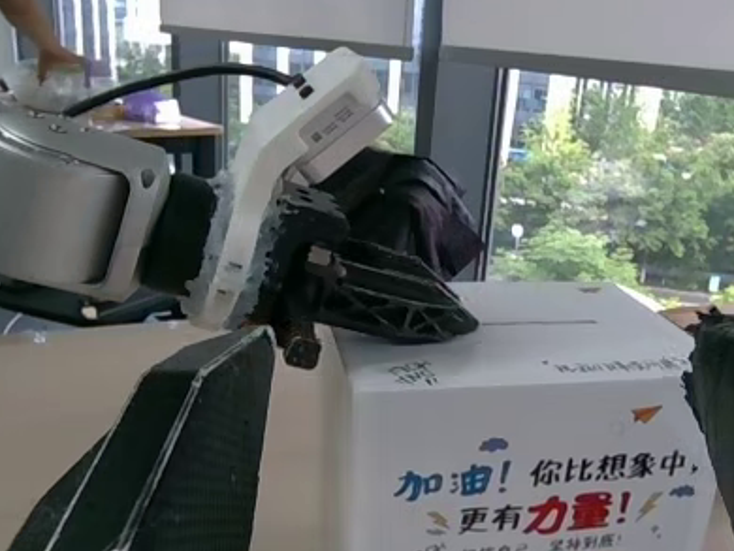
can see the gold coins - No
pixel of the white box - [526, 501]
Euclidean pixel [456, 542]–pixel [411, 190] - 762 mm
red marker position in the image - Red marker not visible
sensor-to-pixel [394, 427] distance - 249 mm
